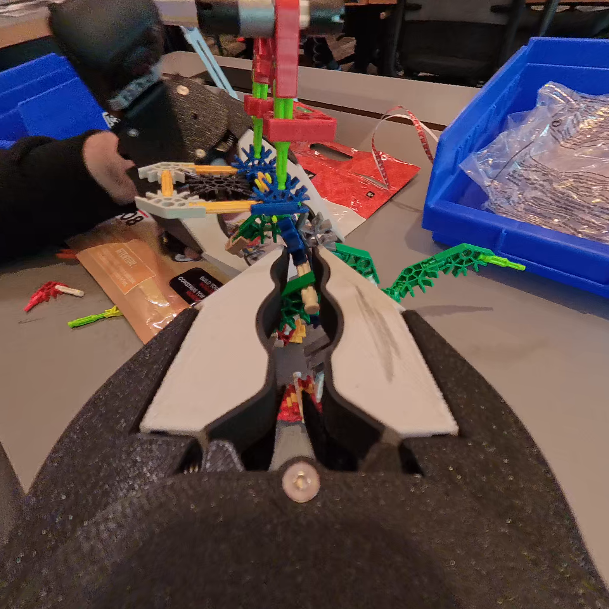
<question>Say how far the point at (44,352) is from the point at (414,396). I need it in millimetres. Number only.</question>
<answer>325</answer>
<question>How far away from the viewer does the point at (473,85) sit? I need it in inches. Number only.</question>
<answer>47.3</answer>
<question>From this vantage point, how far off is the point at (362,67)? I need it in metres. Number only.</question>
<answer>2.058</answer>
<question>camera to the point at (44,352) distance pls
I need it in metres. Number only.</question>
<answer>0.276</answer>
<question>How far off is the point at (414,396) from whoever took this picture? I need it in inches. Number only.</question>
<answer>2.8</answer>
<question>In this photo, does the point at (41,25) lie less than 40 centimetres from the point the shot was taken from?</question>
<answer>no</answer>
